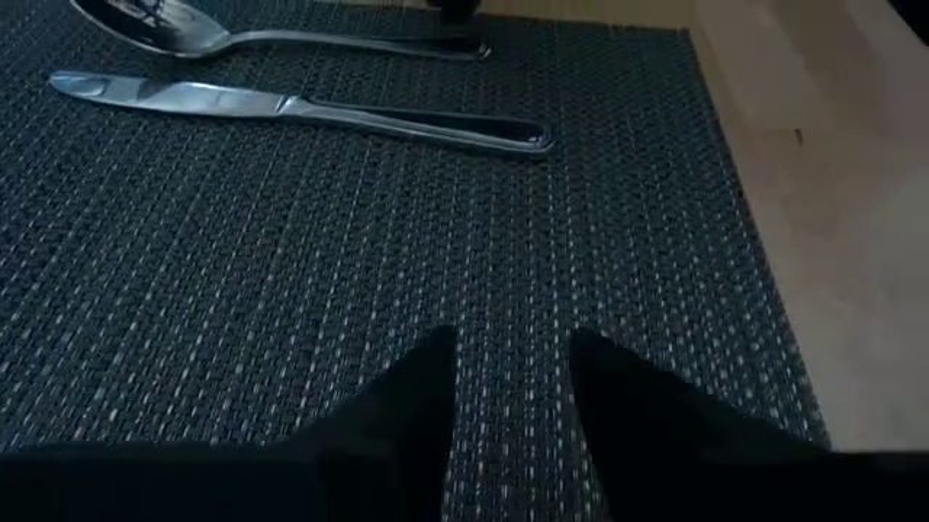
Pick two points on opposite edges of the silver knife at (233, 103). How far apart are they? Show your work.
True size ≈ 21.9 cm
Edges: (49, 83), (552, 140)
Apparent size = √((552 − 49)² + (140 − 83)²) = 506 px
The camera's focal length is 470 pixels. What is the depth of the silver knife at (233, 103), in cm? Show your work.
Distance from the camera = focal length × true size / apparent size = 470 × 21.9 / 506 = 20.3 cm
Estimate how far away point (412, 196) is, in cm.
17.8
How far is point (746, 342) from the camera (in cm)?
15.0
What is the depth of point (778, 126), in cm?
21.2
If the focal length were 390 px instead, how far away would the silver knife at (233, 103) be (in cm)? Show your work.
Distance from the camera = focal length × true size / apparent size = 390 × 21.9 / 506 = 16.9 cm
